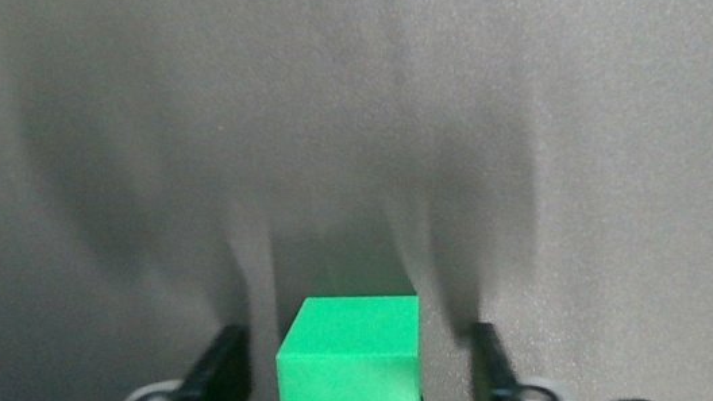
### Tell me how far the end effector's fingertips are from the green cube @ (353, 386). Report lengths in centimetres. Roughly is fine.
4 centimetres

